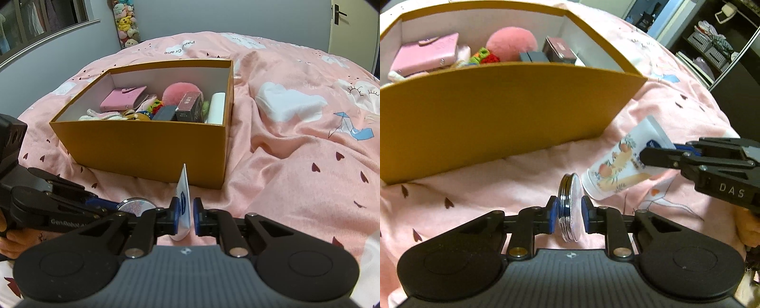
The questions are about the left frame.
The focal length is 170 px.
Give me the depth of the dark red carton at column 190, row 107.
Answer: 249 millimetres
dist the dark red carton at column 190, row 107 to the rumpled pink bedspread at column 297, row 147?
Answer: 161 millimetres
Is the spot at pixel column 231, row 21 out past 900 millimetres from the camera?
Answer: yes
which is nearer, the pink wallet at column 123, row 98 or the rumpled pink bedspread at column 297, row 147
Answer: the rumpled pink bedspread
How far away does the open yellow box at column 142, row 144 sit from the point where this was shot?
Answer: 221 millimetres
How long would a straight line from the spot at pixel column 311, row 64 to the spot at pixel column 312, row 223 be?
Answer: 806 millimetres
